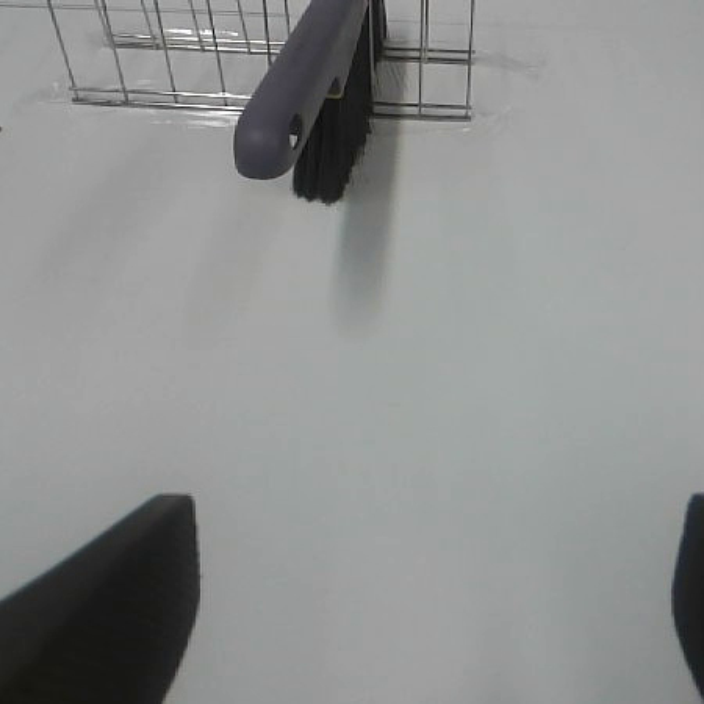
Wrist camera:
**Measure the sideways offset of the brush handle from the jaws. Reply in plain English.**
The sideways correction needed to align the end effector with the brush handle is 5.7 cm to the left.

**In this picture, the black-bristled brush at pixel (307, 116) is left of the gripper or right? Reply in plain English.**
For alignment with the black-bristled brush at pixel (307, 116), the direction of travel is left.

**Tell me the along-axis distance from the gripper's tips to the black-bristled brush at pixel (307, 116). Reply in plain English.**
Counting only the direction the gripper points, the black-bristled brush at pixel (307, 116) is ahead of the jaw tips by 29.7 cm.

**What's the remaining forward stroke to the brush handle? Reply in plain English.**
Along the tool axis, the brush handle sits beyond the tool tip by 31.6 cm.

